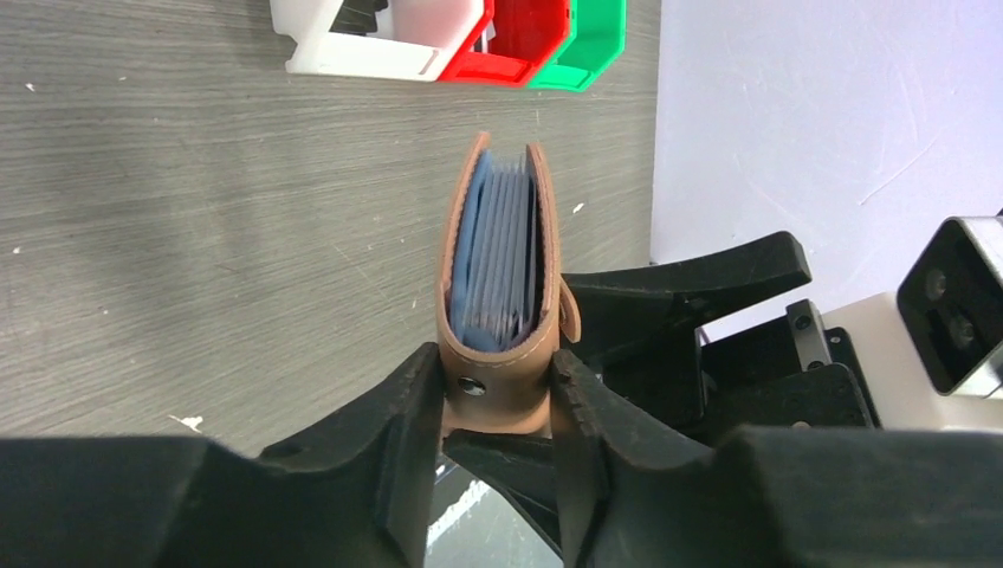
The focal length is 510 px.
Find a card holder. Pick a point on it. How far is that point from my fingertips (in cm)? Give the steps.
Where the fingertips would meet: pixel (492, 348), depth: about 14.9 cm
Card holder: pixel (506, 308), depth: about 12.6 cm
Forward = object depth - fingertip depth = 12.6 - 14.9 = -2.3 cm
Right of the fingertips: about 0.4 cm
Down from the fingertips: about -1.3 cm
Distance = sqrt(forward^2 + right^2 + down^2) = sqrt((-2.3)^2 + 0.4^2 + (-1.3)^2) = 2.7 cm
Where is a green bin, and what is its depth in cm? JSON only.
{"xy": [590, 50], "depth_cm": 54.1}
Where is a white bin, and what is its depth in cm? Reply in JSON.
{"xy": [426, 26], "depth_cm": 35.9}
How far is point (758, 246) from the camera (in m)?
0.19
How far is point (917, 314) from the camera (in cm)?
16.8
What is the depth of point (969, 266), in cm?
14.5
